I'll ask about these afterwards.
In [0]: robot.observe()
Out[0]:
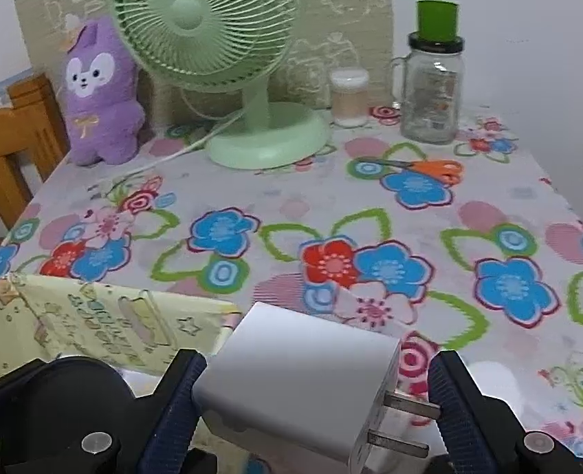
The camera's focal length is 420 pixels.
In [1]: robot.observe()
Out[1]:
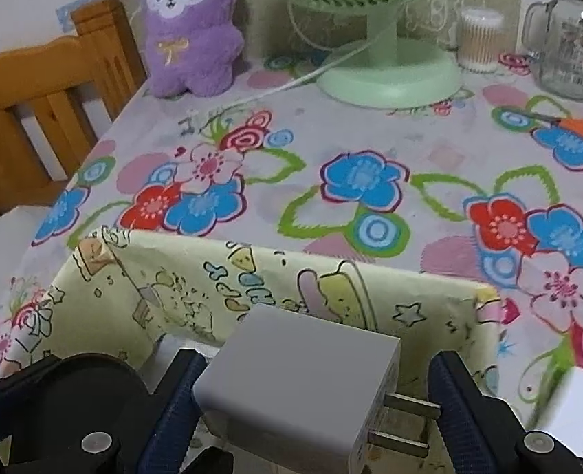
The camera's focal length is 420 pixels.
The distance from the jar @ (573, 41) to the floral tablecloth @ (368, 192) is 31 centimeters.
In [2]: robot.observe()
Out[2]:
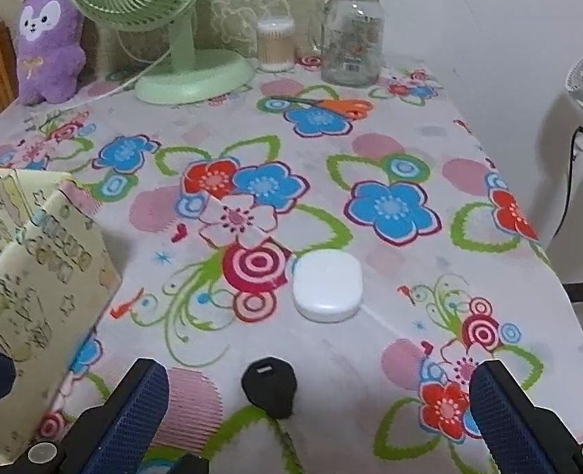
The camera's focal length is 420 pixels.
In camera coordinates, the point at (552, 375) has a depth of 22 centimeters.
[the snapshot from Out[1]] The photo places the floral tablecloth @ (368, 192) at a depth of 34 centimeters.
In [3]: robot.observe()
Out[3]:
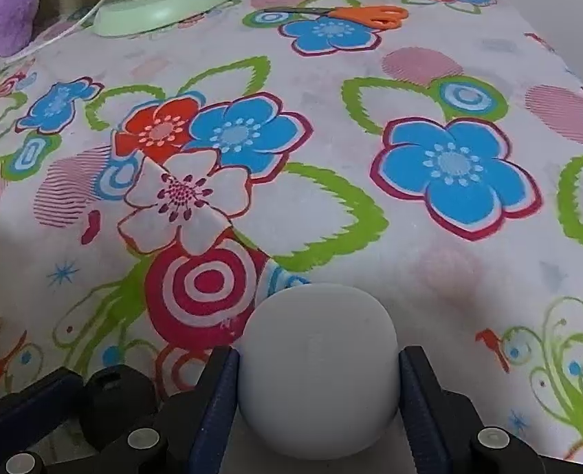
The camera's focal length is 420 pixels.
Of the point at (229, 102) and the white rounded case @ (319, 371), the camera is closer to the white rounded case @ (319, 371).
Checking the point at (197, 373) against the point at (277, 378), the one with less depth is the point at (277, 378).
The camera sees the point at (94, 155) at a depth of 23 centimeters.
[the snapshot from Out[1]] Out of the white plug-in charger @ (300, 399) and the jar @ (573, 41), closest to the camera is the white plug-in charger.
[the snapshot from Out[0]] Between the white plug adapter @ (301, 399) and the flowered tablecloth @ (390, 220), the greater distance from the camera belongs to the flowered tablecloth.
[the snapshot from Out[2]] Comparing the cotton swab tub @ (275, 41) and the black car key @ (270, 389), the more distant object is the cotton swab tub.
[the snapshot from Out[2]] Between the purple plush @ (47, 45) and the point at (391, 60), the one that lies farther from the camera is the point at (391, 60).
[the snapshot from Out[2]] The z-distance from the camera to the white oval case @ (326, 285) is 27 centimeters.
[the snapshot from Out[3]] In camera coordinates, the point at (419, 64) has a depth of 25 centimeters.
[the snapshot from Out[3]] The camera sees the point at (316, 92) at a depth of 24 centimeters.
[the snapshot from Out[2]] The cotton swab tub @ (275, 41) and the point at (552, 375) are 54 centimeters apart.
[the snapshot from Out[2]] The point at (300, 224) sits 34 centimeters from the camera.
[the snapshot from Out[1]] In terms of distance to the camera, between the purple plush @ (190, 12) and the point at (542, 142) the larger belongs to the purple plush @ (190, 12).
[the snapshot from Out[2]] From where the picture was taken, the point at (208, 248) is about 32 centimeters away.
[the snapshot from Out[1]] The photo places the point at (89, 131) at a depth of 68 centimeters.
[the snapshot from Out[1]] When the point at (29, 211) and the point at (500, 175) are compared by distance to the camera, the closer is the point at (500, 175).
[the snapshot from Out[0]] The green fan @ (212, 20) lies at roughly 37 centimeters from the camera.
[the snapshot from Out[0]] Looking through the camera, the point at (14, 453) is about 10 centimeters away.
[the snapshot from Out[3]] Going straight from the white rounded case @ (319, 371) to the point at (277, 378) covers 1 centimeter.
